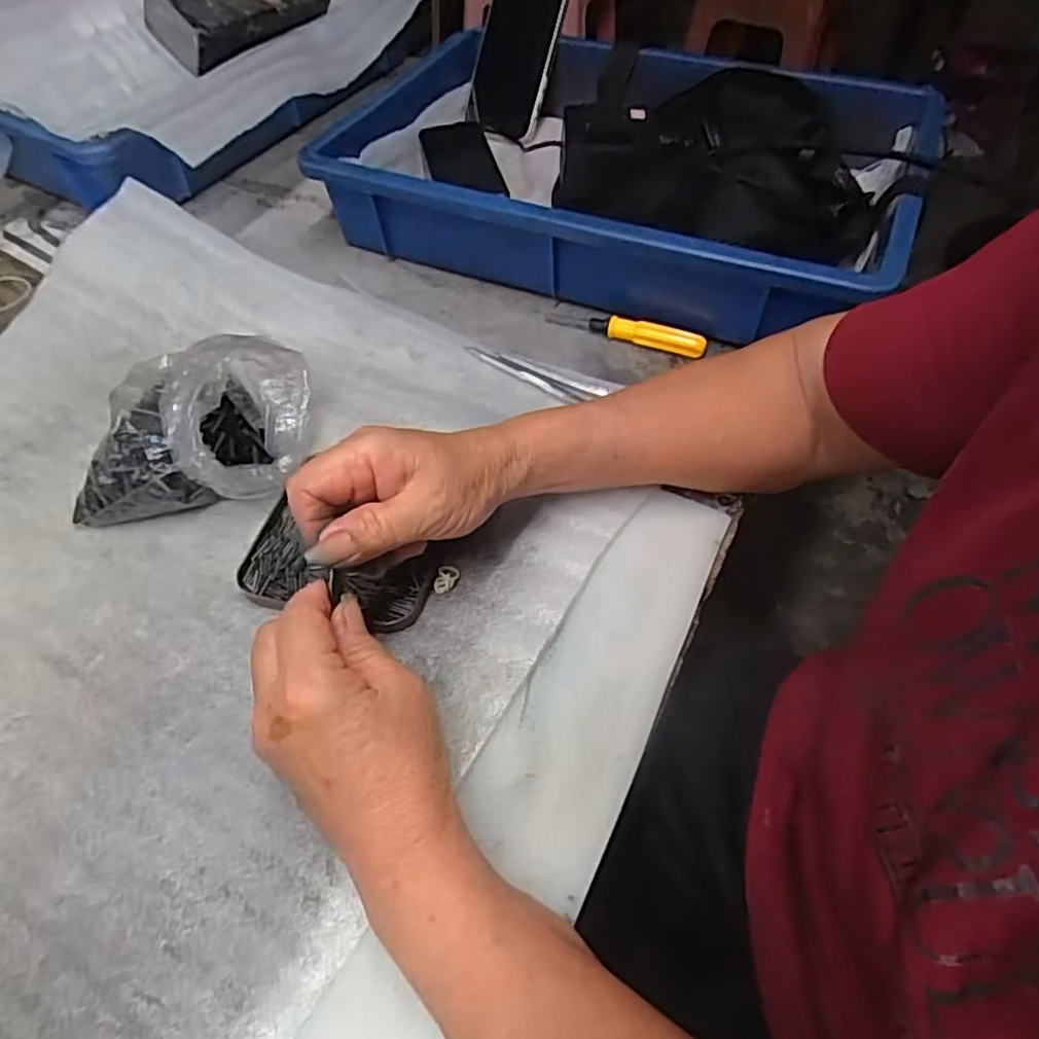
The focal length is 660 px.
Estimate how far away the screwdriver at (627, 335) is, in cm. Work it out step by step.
Opposite edges: (553, 314), (706, 352)
Actual size across the line of sight ≈ 11.3 cm
Size in the image = √((706 − 553)² + (352 − 314)²) = 158 px
Depth = focal length × actual size ÷ size in the image = 660 × 11.3 ÷ 158 = 47.2 cm
